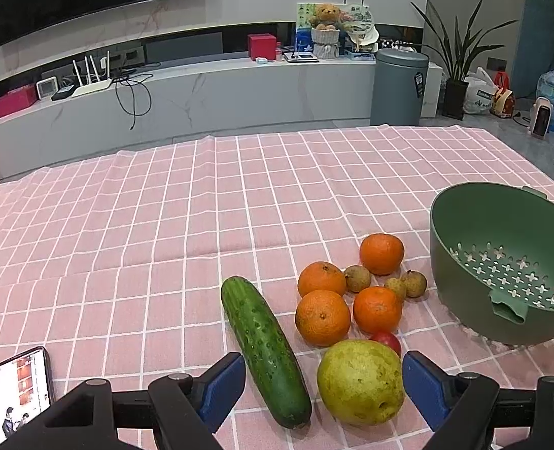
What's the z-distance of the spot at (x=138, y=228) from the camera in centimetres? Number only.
46.5
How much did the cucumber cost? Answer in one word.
Unknown
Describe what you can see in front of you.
Between my two gripper fingers I see a table with a pink checked cloth, holding a cucumber, several orange fruits, a large yellow-green fruit, some smaller round items and a green colander, with a phone at the left edge and a counter, a bin and a potted plant in the background.
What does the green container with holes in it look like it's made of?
It looks like it's made of plastic.
